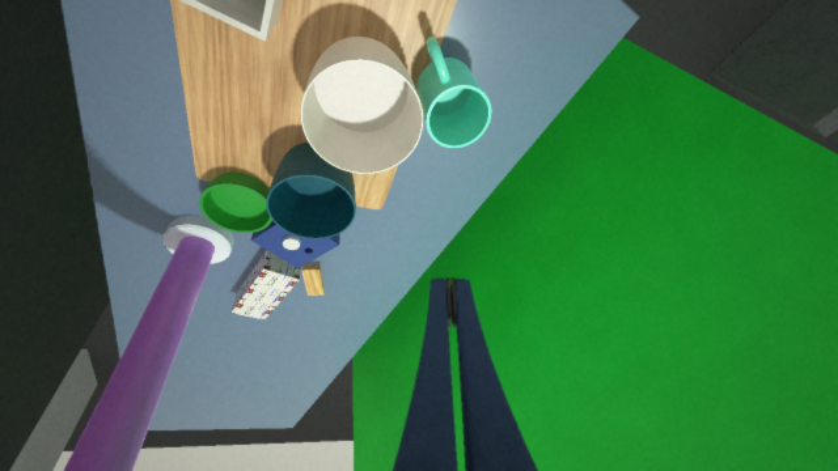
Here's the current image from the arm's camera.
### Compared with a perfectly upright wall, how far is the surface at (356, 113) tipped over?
about 90°

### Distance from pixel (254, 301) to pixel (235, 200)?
about 20 centimeters

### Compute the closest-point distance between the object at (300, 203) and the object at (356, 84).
about 2 centimeters

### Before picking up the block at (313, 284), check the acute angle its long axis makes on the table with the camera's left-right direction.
about 84°

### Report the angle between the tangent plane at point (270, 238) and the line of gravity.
about 89°

